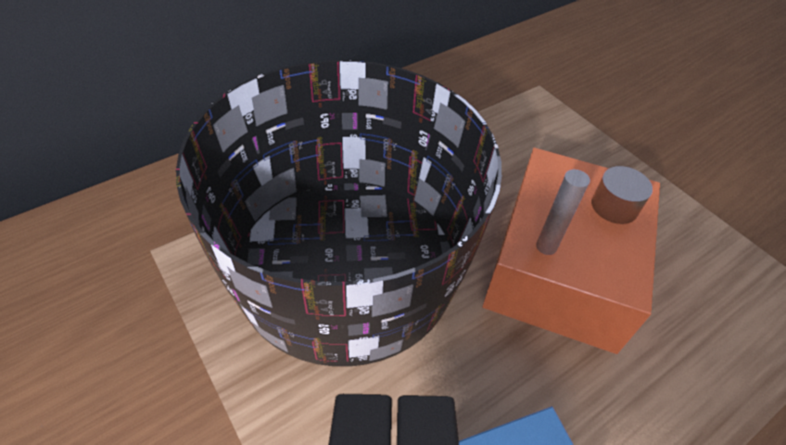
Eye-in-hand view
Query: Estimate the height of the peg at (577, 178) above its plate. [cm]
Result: 5.5
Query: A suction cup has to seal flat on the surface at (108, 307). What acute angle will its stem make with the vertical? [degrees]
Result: 0
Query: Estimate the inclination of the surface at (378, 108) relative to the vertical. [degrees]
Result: 5
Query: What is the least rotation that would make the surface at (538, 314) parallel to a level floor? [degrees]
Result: 90
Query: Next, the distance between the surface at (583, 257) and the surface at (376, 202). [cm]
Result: 14.4
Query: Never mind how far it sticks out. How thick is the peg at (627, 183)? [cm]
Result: 2.8
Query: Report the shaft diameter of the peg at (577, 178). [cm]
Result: 1.2
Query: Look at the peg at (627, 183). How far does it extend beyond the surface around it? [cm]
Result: 2.0
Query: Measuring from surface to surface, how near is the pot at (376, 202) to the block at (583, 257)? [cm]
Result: 1.4
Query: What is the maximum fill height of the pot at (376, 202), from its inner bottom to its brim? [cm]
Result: 9.4
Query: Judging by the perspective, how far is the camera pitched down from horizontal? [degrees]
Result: 50
